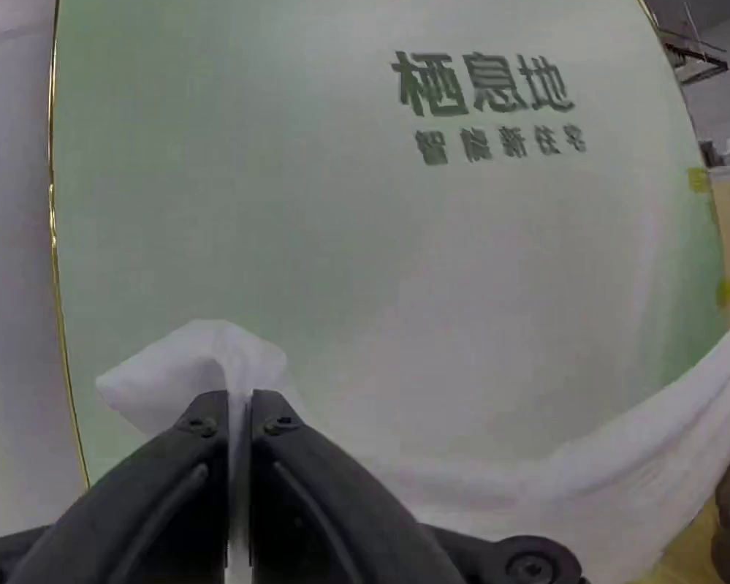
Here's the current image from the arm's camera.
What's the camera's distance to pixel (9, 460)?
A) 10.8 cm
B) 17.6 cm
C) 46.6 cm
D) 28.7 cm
D) 28.7 cm

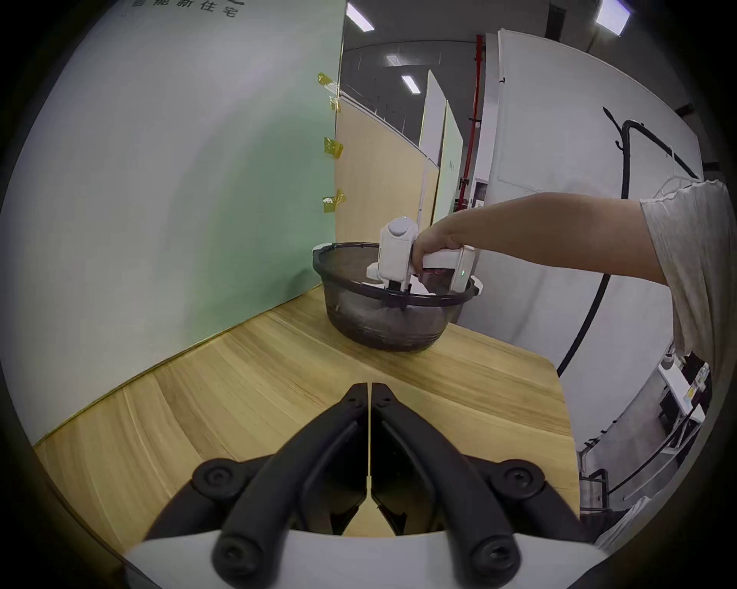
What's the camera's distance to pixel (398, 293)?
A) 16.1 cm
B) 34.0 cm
B) 34.0 cm

